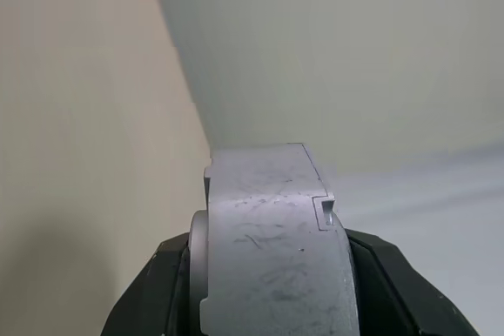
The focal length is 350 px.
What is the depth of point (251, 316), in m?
0.064
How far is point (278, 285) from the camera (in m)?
0.067
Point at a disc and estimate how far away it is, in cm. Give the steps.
Position in the image: (270, 269)
Opposite edges: (208, 281), (352, 267)
Size in the image = √((352 - 208)² + (281 - 267)²) = 145 px
Real size ≈ 2.9 cm
Depth = focal length × real size / size in the image = 350 × 2.9 / 145 = 7.0 cm
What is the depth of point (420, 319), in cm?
6.0
